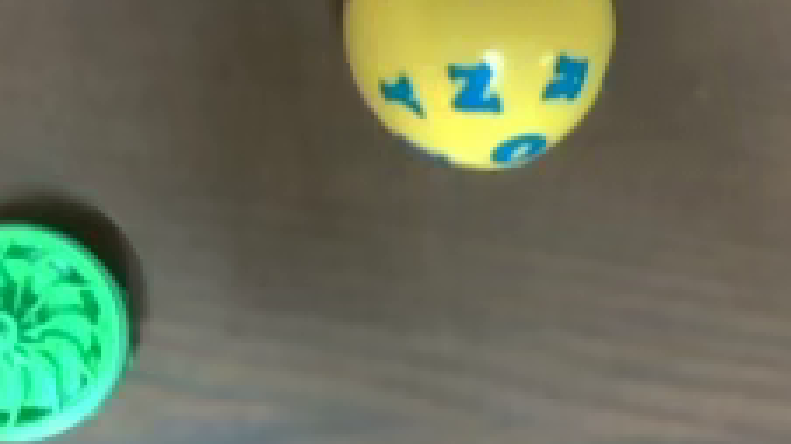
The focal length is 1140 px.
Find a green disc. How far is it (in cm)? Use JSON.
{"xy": [12, 319], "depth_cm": 26.6}
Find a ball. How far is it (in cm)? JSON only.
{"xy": [477, 8], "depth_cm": 24.7}
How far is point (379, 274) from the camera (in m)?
0.307
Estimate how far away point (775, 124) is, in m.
0.326
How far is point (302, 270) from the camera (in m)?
0.303
